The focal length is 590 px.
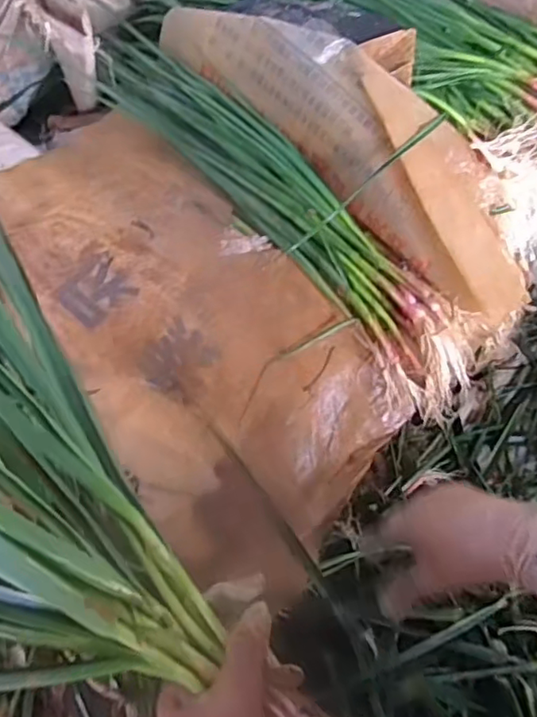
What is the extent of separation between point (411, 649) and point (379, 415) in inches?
9.55

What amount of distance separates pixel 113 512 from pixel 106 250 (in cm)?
32.6

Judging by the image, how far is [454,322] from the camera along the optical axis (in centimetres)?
64.9

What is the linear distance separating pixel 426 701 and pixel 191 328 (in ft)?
1.45

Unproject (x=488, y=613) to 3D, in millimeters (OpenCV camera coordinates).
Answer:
(243, 275, 696)

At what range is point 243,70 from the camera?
2.292 feet

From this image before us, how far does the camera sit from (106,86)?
0.71 meters

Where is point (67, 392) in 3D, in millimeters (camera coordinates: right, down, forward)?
(-140, 21, 423)

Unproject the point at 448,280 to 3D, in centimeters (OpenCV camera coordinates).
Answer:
(19.7, -8.8, 64.1)

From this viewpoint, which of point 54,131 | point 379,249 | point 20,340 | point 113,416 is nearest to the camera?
point 20,340

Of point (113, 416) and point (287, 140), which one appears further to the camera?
point (287, 140)

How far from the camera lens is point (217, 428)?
573mm

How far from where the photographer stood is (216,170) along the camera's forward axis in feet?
2.21

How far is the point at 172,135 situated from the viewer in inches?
27.07

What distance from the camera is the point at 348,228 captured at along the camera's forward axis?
0.65 metres

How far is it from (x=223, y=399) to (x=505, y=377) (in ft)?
1.61

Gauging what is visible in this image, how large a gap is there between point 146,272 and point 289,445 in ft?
0.77

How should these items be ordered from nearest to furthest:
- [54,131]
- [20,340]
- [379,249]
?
[20,340] → [379,249] → [54,131]

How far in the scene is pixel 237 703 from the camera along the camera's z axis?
1.271ft

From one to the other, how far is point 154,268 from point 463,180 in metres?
0.36

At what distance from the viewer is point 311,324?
24.74 inches

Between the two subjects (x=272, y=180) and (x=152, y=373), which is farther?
(x=272, y=180)

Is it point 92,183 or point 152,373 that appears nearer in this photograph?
point 152,373
